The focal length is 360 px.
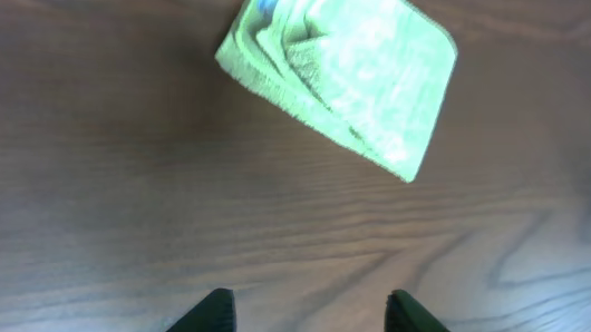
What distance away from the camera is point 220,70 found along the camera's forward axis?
243 mm

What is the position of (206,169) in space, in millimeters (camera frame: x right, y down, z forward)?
(-55, 3, 228)

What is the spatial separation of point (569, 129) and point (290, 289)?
0.35 metres

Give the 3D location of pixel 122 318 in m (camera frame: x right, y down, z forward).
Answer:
(-0.095, 0.084, 0.197)

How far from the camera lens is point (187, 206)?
220 millimetres

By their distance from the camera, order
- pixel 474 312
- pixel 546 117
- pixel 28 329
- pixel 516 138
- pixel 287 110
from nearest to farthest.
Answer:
1. pixel 28 329
2. pixel 287 110
3. pixel 474 312
4. pixel 516 138
5. pixel 546 117

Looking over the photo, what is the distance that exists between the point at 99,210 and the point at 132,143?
0.04 meters

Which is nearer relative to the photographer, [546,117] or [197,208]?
[197,208]

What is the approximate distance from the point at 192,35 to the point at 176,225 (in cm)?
12.3

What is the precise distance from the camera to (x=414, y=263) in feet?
0.90

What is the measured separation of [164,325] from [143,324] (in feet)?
0.04

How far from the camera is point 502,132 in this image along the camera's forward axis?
33.8 centimetres

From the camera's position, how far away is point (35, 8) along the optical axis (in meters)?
0.21

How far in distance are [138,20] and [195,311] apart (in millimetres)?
208

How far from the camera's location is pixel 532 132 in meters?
0.36

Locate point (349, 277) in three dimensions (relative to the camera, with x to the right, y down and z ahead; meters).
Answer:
(0.038, 0.079, 0.252)

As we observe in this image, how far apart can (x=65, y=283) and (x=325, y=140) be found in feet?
0.59

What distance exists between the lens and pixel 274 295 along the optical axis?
0.756 feet

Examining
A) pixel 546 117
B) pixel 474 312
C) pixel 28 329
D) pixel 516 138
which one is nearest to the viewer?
pixel 28 329

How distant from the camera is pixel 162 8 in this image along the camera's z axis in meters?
0.23

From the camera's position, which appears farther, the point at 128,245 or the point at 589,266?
the point at 589,266

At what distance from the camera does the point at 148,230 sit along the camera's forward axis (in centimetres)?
21.0

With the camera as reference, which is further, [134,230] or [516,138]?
[516,138]
